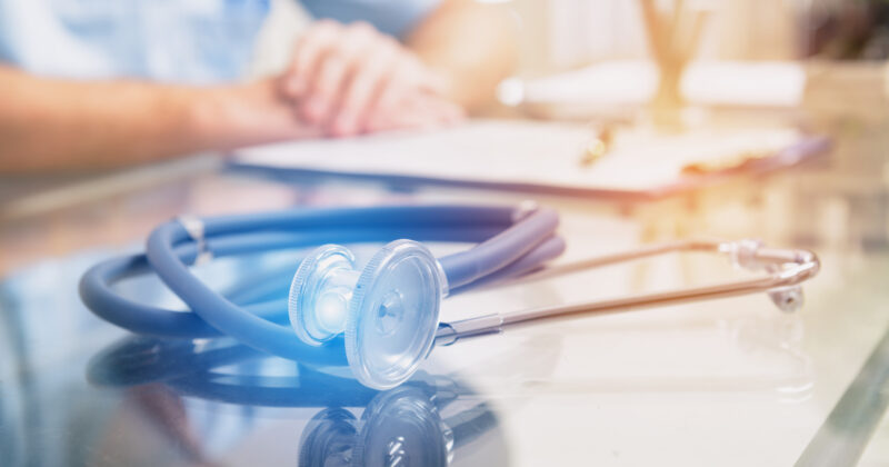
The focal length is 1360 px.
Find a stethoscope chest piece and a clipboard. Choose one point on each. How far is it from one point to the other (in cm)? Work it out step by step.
Stethoscope chest piece: at (371, 307), depth ~ 39.1 cm
Clipboard: at (536, 160), depth ~ 78.4 cm
Difference in the image plane ~ 9.7 cm
Depth difference = 78.4 - 39.1 = 39.3 cm
Total distance = sqrt(difference in the image plane**2 + depth difference**2) = sqrt(9.7**2 + 39.3**2) = 40.5 cm
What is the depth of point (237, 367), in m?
0.434
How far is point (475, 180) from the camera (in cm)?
72.8
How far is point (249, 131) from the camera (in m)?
1.039
